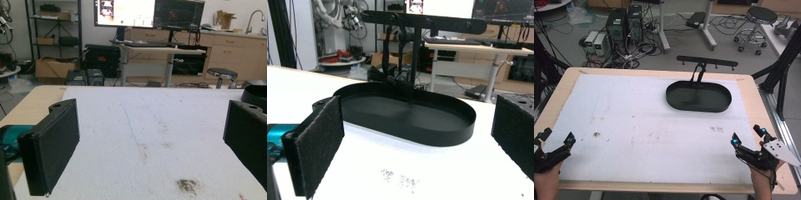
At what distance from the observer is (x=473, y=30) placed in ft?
1.053

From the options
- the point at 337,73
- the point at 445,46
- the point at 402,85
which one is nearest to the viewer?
the point at 402,85

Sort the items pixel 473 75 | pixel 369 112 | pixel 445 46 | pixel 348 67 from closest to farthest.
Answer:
pixel 369 112
pixel 445 46
pixel 473 75
pixel 348 67

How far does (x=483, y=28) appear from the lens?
316 mm

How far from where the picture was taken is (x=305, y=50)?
7.744ft

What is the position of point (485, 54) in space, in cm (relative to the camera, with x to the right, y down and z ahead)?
(104.9, -56.5, 231.8)

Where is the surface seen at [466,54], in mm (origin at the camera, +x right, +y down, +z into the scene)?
(846, -587, 2407)

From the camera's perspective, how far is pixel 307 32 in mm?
2324

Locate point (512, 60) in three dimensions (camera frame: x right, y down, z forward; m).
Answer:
(1.387, -0.483, 2.331)

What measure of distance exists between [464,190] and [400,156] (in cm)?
9.7

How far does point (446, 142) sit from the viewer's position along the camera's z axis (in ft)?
0.984

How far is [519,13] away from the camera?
1.558 m

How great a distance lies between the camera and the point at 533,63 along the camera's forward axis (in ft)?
7.491

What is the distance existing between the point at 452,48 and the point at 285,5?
4.067 feet

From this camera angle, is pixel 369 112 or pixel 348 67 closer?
pixel 369 112

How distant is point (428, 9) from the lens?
5.465 ft

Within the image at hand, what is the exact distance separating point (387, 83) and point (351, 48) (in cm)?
308.0

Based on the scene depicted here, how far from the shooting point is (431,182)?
0.237 metres

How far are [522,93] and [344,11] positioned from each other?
2838 mm

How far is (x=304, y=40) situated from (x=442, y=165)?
100.19 inches

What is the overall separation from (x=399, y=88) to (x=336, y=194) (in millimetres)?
283

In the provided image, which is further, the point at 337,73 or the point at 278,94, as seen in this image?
the point at 337,73

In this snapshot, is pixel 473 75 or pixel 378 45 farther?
pixel 378 45
